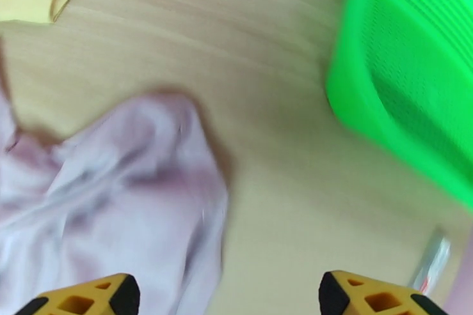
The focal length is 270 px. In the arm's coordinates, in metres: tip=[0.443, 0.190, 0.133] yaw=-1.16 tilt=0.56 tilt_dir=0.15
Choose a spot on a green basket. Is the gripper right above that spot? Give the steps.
Green basket: pixel (399, 86)
Spot straight below the gripper: (206, 227)
Error right in the image ≈ 0.205 m
Error up in the image ≈ 0.132 m
Image right, in the arm's axes = (cos(yaw), sin(yaw)) = (cos(-1.16), sin(-1.16)) = (0.399, -0.917)
Image up, in the arm's axes = (-sin(yaw), cos(yaw)) = (0.917, 0.399)
Move = error right × image right + error up × image up = 0.205 × (0.399, -0.917) + 0.132 × (0.917, 0.399) = (0.203, -0.135) m
Goal = tip + move = (0.443, 0.190) + (0.203, -0.135) = (0.646, 0.055) m
Length of the move = √(0.203² + (-0.135)²) = 0.244 m
Lined up (within 0.02 m)? 0.244 ≥ 0.02, so no
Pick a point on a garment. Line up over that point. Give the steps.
Garment: pixel (128, 197)
Spot straight below the gripper: (206, 227)
Error right in the image ≈ -0.062 m
Error up in the image ≈ 0.026 m
Image right, in the arm's axes = (cos(yaw), sin(yaw)) = (cos(-1.16), sin(-1.16)) = (0.399, -0.917)
Image up, in the arm's axes = (-sin(yaw), cos(yaw)) = (0.917, 0.399)
Move = error right × image right + error up × image up = -0.062 × (0.399, -0.917) + 0.026 × (0.917, 0.399) = (-0.001, 0.067) m
Goal = tip + move = (0.443, 0.190) + (-0.001, 0.067) = (0.442, 0.257) m
Length of the move = √((-0.001)² + 0.067²) = 0.067 m
Lined up to begin with (within 0.02 m)? 0.067 ≥ 0.02, so no
